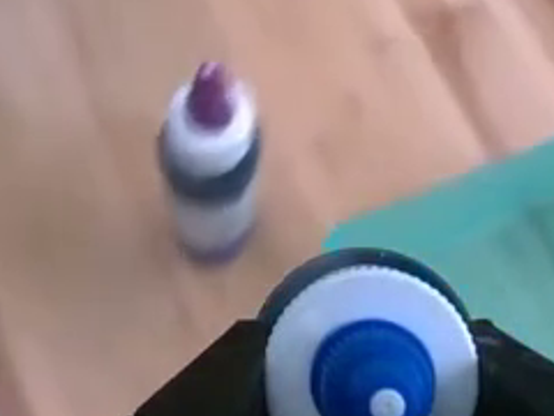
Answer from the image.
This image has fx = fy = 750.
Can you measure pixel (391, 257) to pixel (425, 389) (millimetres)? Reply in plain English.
The direct distance between pixel (391, 257) and pixel (425, 389) works out to 20 mm.

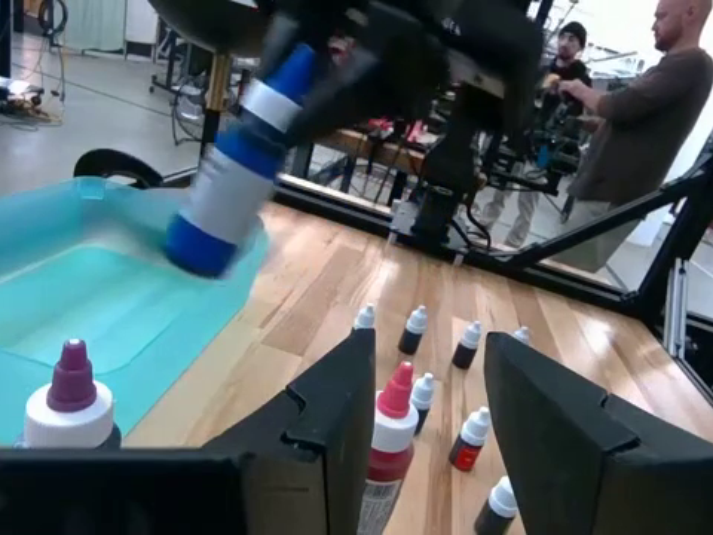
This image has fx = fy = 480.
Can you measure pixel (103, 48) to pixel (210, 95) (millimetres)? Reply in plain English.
The direct distance between pixel (103, 48) and pixel (210, 95) works out to 5552 mm.

